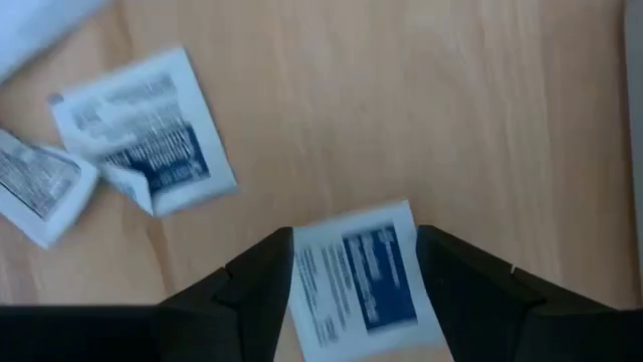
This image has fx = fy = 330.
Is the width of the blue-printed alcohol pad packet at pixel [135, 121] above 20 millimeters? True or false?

true

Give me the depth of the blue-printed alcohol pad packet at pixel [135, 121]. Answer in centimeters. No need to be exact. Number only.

11

